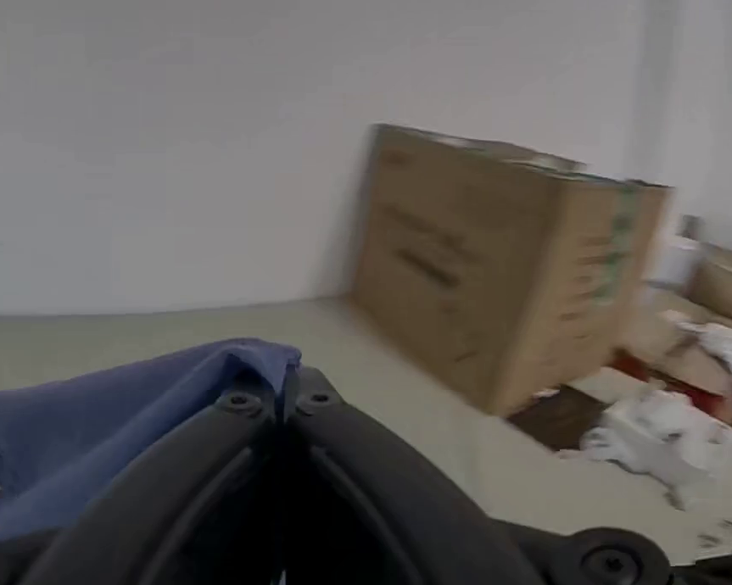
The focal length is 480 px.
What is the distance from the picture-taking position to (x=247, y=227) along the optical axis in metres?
1.16

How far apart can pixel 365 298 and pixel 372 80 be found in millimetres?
574

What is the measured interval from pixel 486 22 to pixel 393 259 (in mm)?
810

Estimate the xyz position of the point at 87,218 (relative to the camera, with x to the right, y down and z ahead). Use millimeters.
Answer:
(-601, -141, 920)

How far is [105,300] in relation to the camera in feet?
3.37

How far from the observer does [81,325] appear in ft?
3.18

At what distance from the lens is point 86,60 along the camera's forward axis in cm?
77.2

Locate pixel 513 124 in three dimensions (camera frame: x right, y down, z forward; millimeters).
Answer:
(529, -554, 1566)

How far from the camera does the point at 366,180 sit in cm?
125.9

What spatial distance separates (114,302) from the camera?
1.04m

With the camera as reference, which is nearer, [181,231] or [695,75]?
[181,231]

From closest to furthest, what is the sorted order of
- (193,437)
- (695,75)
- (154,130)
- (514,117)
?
(193,437) < (154,130) < (514,117) < (695,75)

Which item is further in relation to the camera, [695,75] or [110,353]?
[695,75]

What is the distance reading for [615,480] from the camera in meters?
0.86

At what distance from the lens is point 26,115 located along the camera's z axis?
0.75 m

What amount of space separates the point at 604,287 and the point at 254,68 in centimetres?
95.8

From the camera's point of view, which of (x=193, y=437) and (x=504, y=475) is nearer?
(x=193, y=437)

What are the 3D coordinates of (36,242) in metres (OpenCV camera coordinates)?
(-0.706, -0.078, 0.873)

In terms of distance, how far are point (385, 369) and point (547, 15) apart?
132.2cm

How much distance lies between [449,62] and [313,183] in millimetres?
557

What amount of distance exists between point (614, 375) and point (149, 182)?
1.29m

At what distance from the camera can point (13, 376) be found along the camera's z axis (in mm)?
741

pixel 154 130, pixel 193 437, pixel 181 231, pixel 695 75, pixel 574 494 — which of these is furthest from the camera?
pixel 695 75
